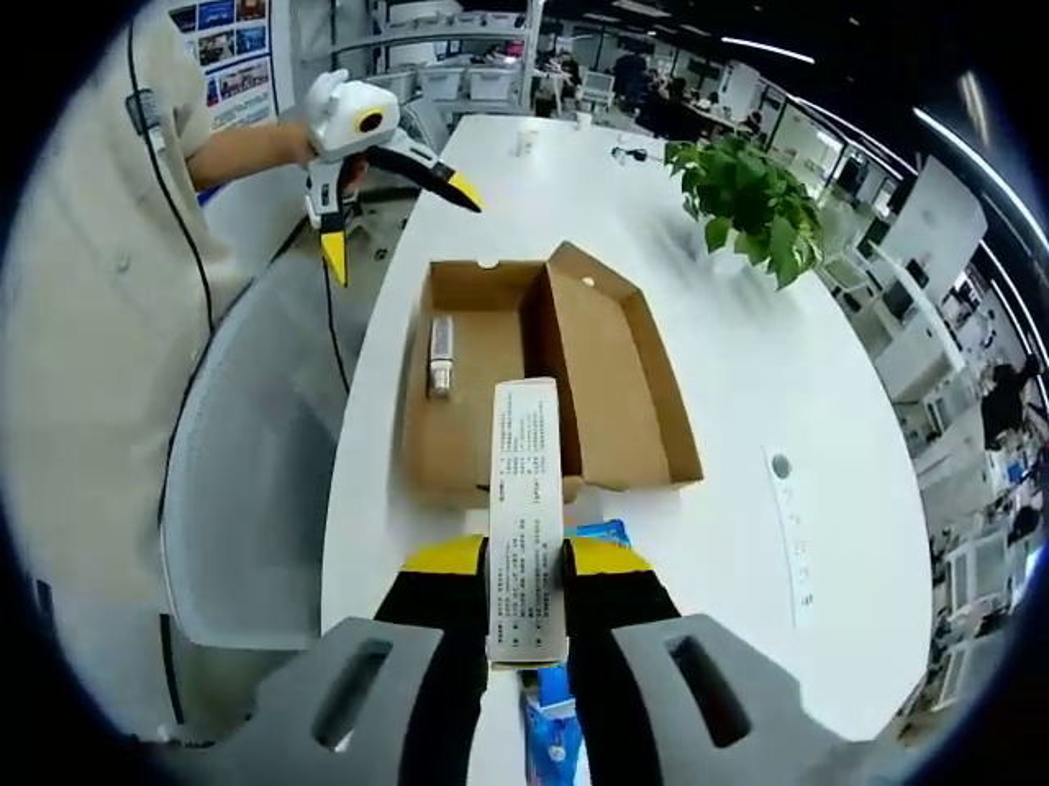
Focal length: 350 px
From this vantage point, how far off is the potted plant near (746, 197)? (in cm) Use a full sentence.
From the lens, the potted plant near (746, 197) is about 44.2 cm away.
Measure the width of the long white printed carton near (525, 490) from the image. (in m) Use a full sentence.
The physical width of the long white printed carton near (525, 490) comes out to 0.027 m.
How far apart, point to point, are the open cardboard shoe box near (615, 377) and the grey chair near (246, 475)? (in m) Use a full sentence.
The segment joining the open cardboard shoe box near (615, 377) and the grey chair near (246, 475) has a length of 0.422 m.
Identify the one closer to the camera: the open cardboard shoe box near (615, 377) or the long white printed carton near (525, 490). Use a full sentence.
When the open cardboard shoe box near (615, 377) and the long white printed carton near (525, 490) are compared by distance to the camera, the closer is the long white printed carton.
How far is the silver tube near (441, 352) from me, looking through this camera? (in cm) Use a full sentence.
The silver tube near (441, 352) lies at roughly 40.8 cm from the camera.
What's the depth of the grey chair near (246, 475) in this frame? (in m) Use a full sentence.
The depth of the grey chair near (246, 475) is 0.258 m.
